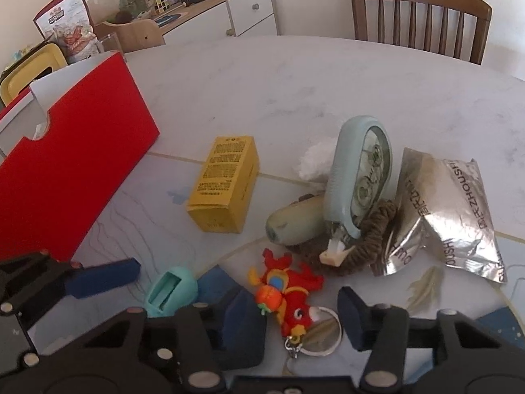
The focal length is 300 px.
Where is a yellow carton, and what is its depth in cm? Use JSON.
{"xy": [223, 185], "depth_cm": 19.4}
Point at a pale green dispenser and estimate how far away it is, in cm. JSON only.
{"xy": [361, 173], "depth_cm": 16.6}
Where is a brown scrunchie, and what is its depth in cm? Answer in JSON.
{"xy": [373, 246], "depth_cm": 16.3}
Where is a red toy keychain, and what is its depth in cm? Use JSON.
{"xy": [288, 295], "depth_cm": 16.2}
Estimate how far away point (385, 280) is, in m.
0.174
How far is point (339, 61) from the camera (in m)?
0.345
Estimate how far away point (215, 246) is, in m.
0.204
